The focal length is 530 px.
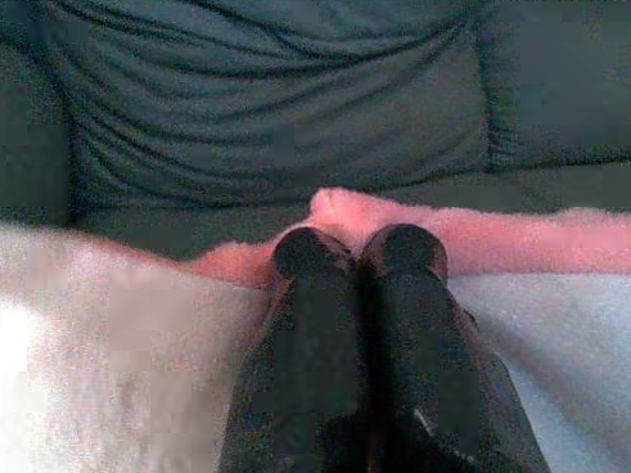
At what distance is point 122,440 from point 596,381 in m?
0.07

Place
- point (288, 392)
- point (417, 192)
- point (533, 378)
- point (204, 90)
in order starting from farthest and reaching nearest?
point (417, 192) → point (204, 90) → point (533, 378) → point (288, 392)

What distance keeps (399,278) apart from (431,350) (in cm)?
1.5

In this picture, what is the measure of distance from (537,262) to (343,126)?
48.9 centimetres

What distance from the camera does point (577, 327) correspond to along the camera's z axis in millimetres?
84

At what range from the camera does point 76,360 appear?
79 millimetres

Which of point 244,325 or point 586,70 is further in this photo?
point 586,70

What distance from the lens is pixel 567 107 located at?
2.215ft

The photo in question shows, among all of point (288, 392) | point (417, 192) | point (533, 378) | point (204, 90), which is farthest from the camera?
point (417, 192)

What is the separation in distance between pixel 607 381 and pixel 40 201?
445 millimetres

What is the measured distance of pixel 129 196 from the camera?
53.8cm

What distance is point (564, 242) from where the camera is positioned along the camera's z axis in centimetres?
9.3

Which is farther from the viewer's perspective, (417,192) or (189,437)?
(417,192)

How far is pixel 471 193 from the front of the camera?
614 mm

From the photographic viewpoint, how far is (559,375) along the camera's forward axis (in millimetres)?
81

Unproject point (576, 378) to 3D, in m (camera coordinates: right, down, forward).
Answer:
(0.040, 0.022, 0.080)

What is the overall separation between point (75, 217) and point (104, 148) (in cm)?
7.6

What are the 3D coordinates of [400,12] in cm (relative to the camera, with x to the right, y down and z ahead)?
(9.3, -24.6, 56.6)

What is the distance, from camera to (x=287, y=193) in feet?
1.85

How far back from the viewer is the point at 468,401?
0.06 meters

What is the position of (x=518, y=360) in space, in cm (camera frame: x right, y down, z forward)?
(3.3, 2.0, 8.4)

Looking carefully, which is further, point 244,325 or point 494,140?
point 494,140

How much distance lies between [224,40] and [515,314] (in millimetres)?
478
